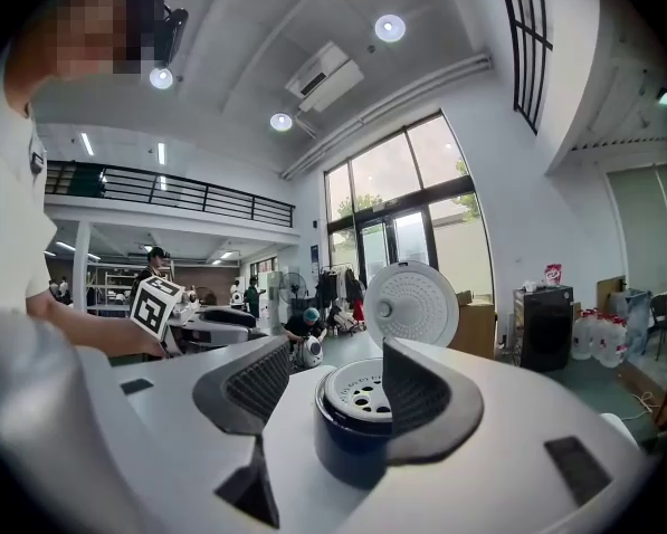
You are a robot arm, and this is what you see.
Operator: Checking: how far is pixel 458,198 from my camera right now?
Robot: Its depth is about 249.7 centimeters.
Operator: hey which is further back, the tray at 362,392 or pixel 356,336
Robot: I'd go with pixel 356,336.
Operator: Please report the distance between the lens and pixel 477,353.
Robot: That's 133.6 centimeters.
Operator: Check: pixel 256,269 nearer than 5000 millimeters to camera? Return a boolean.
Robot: false
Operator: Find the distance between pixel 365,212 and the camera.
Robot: I'd say 374.6 centimeters.
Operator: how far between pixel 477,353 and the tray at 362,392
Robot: It's about 184.6 centimeters.
